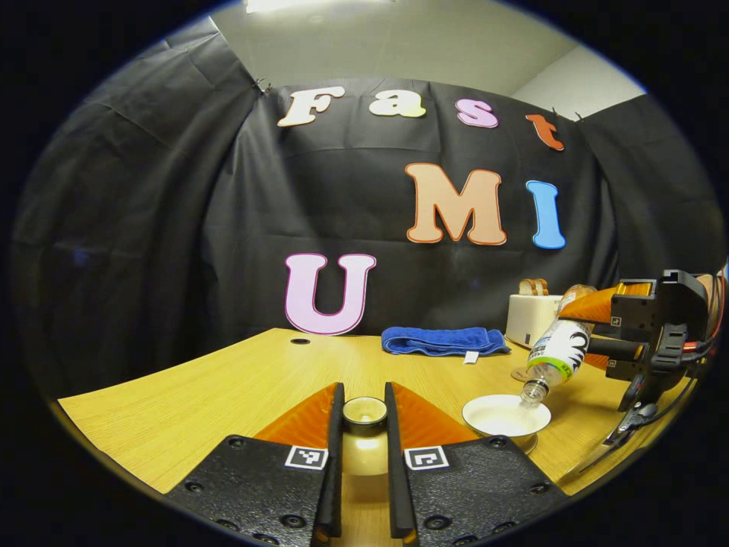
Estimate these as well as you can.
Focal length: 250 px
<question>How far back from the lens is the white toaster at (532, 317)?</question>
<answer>20.8 in</answer>
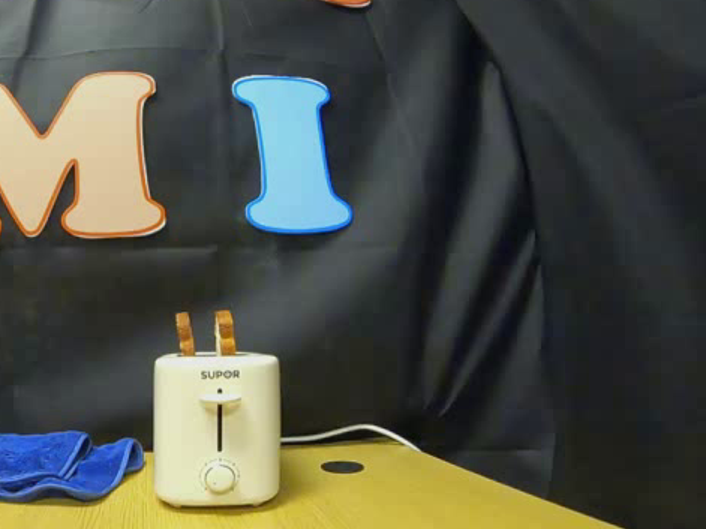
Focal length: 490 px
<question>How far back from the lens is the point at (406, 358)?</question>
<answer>30.2 in</answer>
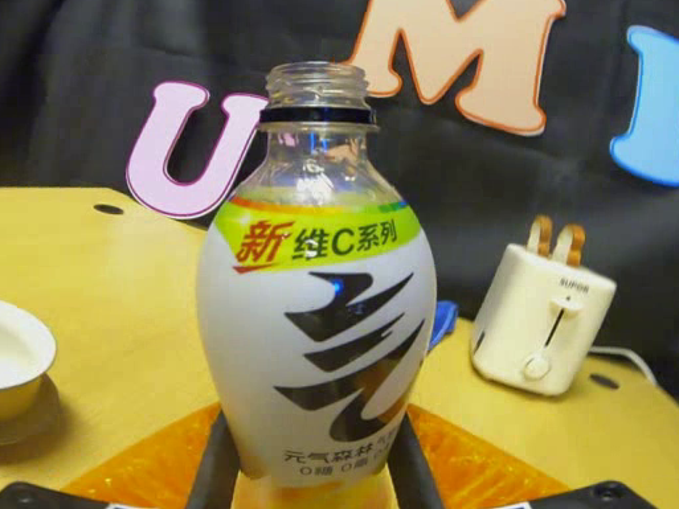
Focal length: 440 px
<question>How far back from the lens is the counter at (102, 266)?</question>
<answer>20.8 in</answer>
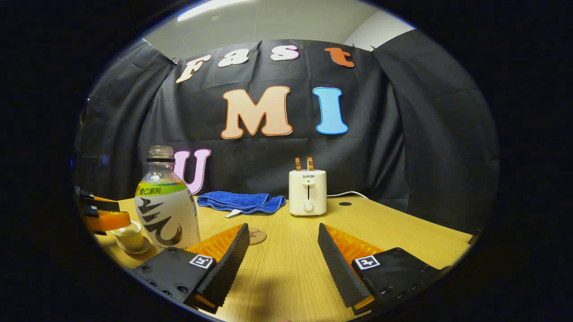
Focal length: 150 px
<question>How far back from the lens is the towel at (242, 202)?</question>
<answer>22.0 in</answer>
